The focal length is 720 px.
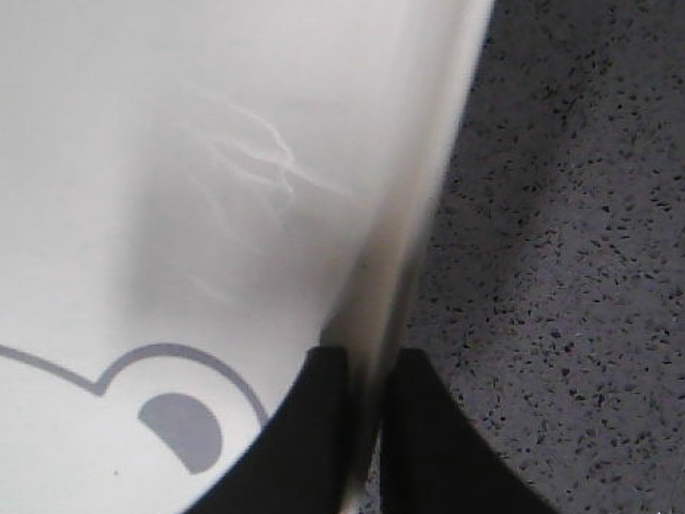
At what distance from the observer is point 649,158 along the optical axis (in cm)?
25.6

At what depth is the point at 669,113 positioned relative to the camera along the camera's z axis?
0.26 m

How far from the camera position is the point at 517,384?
10.25 inches

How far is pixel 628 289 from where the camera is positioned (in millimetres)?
257

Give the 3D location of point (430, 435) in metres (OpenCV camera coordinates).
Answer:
(0.011, 0.022, 0.088)

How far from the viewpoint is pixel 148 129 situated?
13.3 centimetres

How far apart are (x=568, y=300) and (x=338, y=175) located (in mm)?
156

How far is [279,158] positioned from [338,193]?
0.01m

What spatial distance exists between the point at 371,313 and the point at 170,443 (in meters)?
0.05

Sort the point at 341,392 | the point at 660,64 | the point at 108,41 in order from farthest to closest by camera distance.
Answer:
the point at 660,64
the point at 108,41
the point at 341,392

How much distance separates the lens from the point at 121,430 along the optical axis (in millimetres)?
142

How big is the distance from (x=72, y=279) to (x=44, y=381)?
0.071 feet

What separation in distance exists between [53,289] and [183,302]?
2.5 centimetres

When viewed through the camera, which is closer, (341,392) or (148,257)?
(341,392)

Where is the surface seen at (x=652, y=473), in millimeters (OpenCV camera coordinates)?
(109, 76, 258)

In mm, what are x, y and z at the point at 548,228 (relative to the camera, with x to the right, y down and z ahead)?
(74, -10, 258)

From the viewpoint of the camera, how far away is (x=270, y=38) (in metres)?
0.12

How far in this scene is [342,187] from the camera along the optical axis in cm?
12.9

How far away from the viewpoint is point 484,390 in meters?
0.26

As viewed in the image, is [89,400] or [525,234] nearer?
[89,400]

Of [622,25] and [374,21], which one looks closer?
[374,21]

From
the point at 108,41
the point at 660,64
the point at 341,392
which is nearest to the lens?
the point at 341,392
